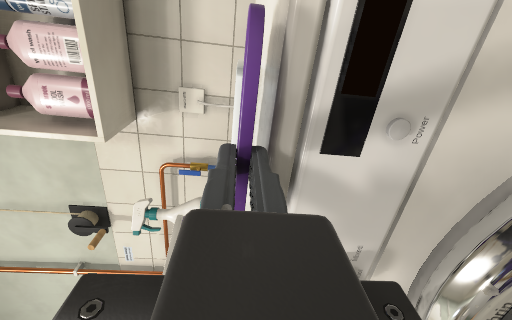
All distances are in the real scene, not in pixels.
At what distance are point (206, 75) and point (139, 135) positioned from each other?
0.309m

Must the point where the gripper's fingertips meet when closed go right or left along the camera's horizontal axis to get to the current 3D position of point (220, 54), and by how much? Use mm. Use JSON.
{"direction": "left", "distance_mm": 96}

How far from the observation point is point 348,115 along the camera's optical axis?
0.544 feet

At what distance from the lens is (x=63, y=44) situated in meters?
0.551

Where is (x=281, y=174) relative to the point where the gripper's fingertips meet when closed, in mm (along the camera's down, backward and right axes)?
(14, -19, 29)

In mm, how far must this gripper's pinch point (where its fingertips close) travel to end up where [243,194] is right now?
27

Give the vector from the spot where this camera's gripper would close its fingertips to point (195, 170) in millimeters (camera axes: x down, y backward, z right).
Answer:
(38, -625, -190)

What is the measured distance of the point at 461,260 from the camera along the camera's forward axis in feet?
0.713

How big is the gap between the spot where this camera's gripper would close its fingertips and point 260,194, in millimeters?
60

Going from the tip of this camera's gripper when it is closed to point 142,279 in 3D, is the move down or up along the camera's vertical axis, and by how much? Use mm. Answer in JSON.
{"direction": "down", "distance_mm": 32}

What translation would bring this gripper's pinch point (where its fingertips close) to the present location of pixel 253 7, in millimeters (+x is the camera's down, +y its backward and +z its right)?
(-80, 38, 8)

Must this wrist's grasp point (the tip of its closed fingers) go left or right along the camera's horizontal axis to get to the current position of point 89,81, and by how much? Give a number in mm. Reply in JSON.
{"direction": "left", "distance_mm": 366}

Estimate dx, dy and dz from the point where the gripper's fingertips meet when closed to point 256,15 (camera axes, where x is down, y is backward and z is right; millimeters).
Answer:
(-74, 41, 10)

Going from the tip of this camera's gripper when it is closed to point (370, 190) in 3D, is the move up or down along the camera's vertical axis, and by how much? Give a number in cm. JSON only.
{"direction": "down", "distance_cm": 2.8}

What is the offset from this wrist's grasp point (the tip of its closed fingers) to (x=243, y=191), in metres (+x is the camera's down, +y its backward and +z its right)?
(0.025, 0.004, 0.001)

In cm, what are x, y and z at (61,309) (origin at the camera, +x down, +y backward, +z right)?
(3.1, -5.0, -4.0)

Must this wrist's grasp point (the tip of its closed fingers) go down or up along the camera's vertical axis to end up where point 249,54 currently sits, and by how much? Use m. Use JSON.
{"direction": "up", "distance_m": 0.053}

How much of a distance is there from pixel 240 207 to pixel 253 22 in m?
0.115

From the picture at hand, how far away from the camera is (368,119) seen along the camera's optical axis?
6.61 inches
